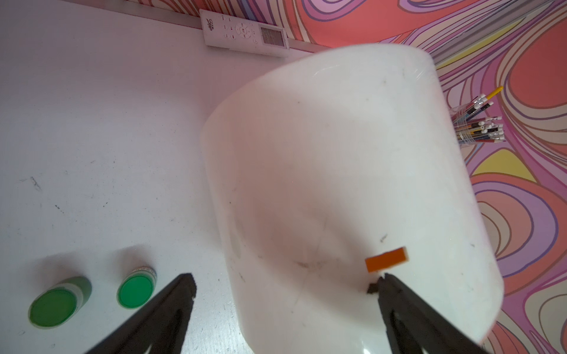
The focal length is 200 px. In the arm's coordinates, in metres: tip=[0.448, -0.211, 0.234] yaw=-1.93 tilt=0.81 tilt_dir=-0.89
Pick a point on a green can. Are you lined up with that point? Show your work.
Green can: pixel (60, 303)
Going straight down, the gripper lands at: (212, 241)
Offset right in the picture ≈ -0.139 m
Offset up in the picture ≈ -0.043 m
Picture right, in the arm's axes = (cos(yaw), sin(yaw)) = (cos(-1.93), sin(-1.93)) = (-0.352, -0.936)
Picture up, in the arm's axes = (-sin(yaw), cos(yaw)) = (0.936, -0.352)
Move = offset right · picture right + offset up · picture up = -0.139 · (-0.352, -0.936) + (-0.043) · (0.936, -0.352) = (0.009, 0.145) m
Goal = tip + move = (0.448, -0.211) + (0.009, 0.145) = (0.457, -0.066) m
Distance to move = √(0.009² + 0.145²) = 0.145 m
Lined up (within 0.02 m)? 0.145 ≥ 0.02, so no
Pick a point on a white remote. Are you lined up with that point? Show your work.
White remote: pixel (231, 32)
Going straight down, the gripper lands at: (212, 241)
Offset right in the picture ≈ 0.004 m
Offset up in the picture ≈ 0.309 m
Picture right, in the arm's axes = (cos(yaw), sin(yaw)) = (cos(-1.93), sin(-1.93)) = (-0.352, -0.936)
Picture up, in the arm's axes = (-sin(yaw), cos(yaw)) = (0.936, -0.352)
Move = offset right · picture right + offset up · picture up = 0.004 · (-0.352, -0.936) + 0.309 · (0.936, -0.352) = (0.288, -0.113) m
Goal = tip + move = (0.448, -0.211) + (0.288, -0.113) = (0.736, -0.324) m
Distance to move = √(0.288² + (-0.113)²) = 0.309 m
Lined up (within 0.02 m)? 0.309 ≥ 0.02, so no
